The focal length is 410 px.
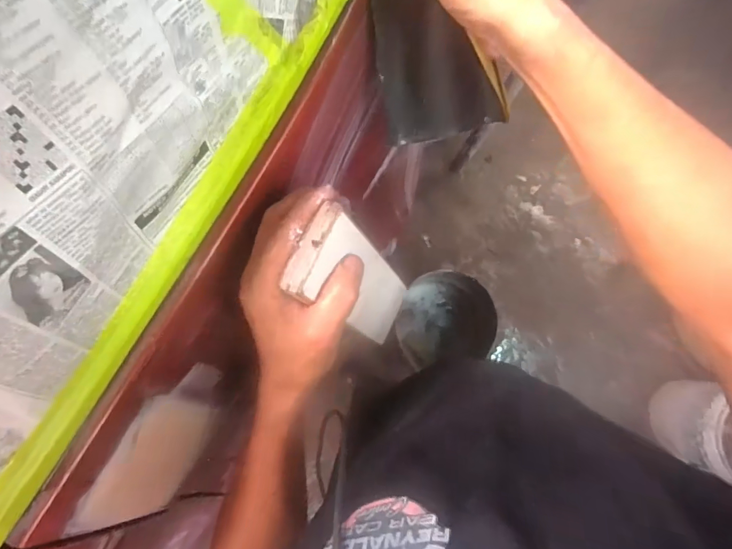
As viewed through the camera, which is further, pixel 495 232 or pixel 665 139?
pixel 495 232

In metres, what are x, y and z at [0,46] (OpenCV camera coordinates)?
(-0.142, -0.088, 0.151)

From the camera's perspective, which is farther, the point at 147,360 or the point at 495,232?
the point at 495,232

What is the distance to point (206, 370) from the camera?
0.329 meters

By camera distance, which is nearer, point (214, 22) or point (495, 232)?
point (214, 22)

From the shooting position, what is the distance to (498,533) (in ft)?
0.722

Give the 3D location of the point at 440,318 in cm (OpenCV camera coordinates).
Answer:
(23.0, 13.7, 130.0)

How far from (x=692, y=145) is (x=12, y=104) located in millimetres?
337

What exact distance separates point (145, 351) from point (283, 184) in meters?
0.155

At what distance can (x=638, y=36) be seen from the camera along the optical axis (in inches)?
63.49

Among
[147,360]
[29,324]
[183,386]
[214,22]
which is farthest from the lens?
[183,386]

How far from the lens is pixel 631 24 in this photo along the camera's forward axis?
1593 millimetres

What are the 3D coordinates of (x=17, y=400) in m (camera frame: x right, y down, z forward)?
(-0.203, 0.073, 0.228)

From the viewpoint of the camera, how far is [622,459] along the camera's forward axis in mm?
264

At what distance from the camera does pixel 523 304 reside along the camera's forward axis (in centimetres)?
149.7

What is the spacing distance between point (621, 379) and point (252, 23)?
140.4cm

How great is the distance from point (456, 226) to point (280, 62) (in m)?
1.362

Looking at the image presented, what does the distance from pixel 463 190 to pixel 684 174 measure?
1.342 meters

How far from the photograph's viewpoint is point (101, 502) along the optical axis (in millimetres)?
289

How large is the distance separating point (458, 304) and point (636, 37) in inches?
50.69

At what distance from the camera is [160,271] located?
26.5 cm

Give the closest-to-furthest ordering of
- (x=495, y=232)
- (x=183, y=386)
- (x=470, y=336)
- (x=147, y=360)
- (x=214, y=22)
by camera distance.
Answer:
(x=214, y=22), (x=147, y=360), (x=183, y=386), (x=470, y=336), (x=495, y=232)

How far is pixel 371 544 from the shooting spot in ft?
0.804
